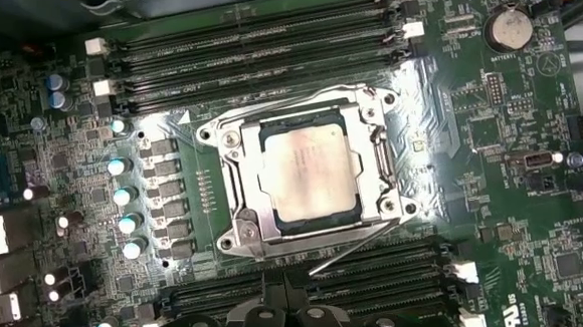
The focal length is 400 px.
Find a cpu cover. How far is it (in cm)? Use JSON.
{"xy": [374, 151], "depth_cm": 19.5}
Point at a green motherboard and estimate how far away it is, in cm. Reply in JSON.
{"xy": [503, 140], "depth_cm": 20.1}
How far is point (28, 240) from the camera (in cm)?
19.0
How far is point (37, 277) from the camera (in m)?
0.198
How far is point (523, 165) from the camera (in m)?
0.191
